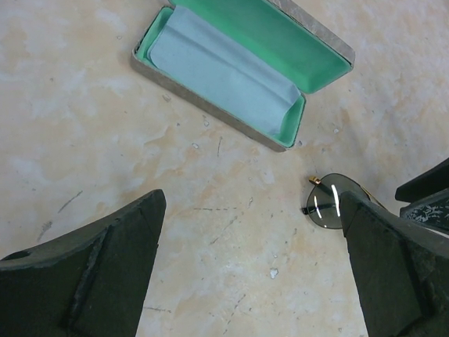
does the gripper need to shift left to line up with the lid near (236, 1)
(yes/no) Yes
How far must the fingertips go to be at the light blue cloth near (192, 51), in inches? 6.9 inches
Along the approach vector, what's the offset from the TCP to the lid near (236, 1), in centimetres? 16.5 centimetres
